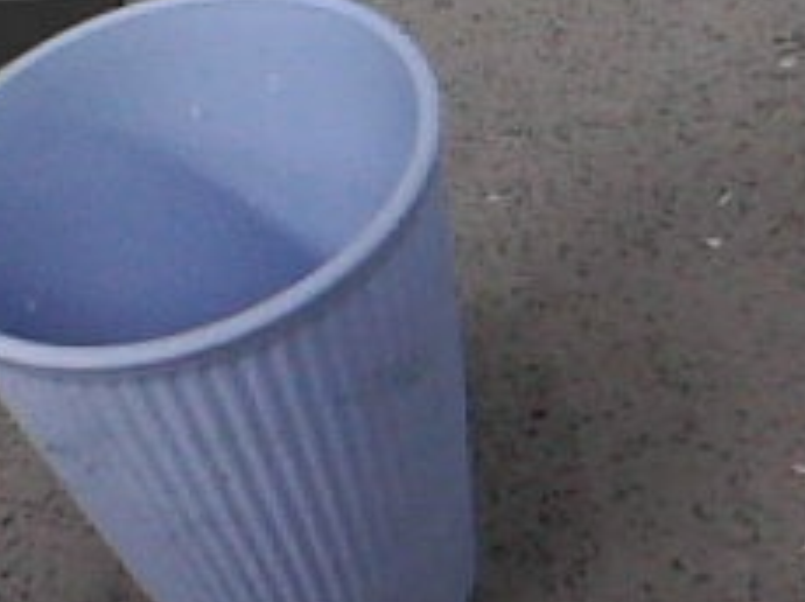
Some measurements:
Query: Not the length, the width: how wide is the light blue ribbed cup? Roughly is fine. Don't use digits.
Result: Three inches
Query: Please tell me the depth of the light blue ribbed cup as seen from the camera. Roughly is fine. Don't use digits.
Result: Twelve inches
Query: What length does the light blue ribbed cup have? Roughly is fine. Don't use digits.
Result: Five inches
